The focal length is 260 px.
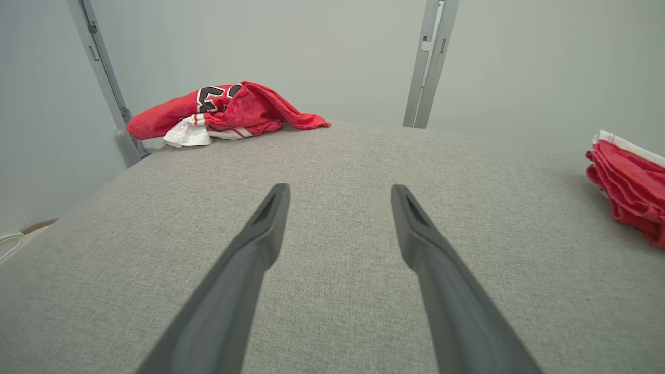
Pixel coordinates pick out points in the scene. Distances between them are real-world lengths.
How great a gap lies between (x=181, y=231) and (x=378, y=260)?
19.1cm

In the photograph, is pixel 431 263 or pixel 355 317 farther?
pixel 355 317

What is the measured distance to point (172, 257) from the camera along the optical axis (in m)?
0.221

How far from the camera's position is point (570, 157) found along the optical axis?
0.403 m

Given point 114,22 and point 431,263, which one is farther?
point 114,22

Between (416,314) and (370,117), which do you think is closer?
(416,314)

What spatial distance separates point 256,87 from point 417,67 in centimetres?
52.7

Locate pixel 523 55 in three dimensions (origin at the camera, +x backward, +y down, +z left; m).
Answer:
(-0.663, -0.330, -0.516)

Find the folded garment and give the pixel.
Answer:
(630, 182)

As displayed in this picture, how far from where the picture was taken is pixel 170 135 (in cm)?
37.7

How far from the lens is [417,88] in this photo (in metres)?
0.748

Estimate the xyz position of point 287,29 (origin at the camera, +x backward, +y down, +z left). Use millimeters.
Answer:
(-706, -418, 126)

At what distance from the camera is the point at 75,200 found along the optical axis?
60.1cm

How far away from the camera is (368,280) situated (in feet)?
0.679

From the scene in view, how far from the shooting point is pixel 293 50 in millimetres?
734

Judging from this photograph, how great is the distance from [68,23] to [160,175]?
553 millimetres

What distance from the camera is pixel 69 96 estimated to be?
0.559 meters
